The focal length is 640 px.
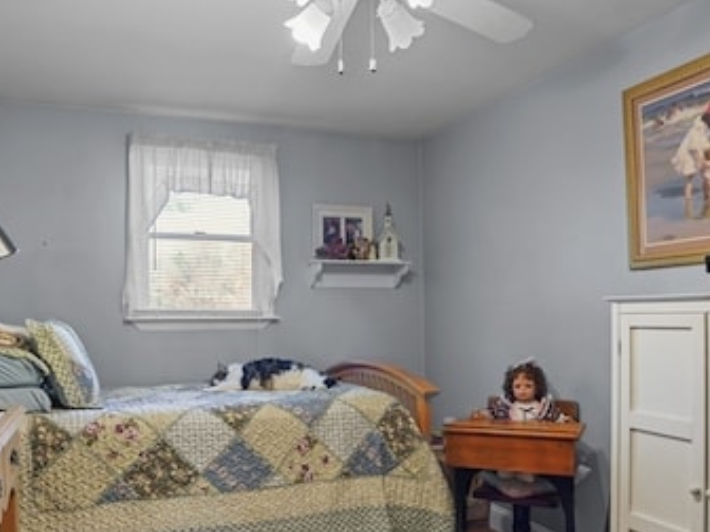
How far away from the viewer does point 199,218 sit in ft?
12.9

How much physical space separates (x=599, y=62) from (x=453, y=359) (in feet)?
6.24

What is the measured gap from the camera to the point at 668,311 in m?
2.21

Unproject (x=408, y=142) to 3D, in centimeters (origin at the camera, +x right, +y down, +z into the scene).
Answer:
(36, -84, 457)

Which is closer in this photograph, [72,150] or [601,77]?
[601,77]

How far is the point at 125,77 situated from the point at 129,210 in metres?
0.81

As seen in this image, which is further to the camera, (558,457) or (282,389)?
(282,389)

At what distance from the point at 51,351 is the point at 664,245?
2.55 m

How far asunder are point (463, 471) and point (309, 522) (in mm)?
704

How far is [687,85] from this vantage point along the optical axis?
266cm

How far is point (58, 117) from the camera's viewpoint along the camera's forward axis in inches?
145

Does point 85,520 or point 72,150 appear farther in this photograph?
point 72,150

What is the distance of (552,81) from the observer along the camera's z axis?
3374mm

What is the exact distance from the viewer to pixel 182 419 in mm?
2562

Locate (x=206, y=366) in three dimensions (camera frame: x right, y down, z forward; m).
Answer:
(-0.93, 0.63, 3.85)

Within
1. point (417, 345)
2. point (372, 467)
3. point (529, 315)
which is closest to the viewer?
point (372, 467)

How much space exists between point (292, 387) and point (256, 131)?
1.72 m

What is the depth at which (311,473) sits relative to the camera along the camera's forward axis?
2.70 meters

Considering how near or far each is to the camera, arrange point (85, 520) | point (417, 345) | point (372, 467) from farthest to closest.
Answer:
point (417, 345) > point (372, 467) > point (85, 520)

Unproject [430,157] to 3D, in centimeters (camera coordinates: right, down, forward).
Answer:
(50, -72, 447)

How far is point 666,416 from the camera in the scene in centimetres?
221

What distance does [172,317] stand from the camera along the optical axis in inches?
149

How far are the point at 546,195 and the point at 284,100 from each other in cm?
153
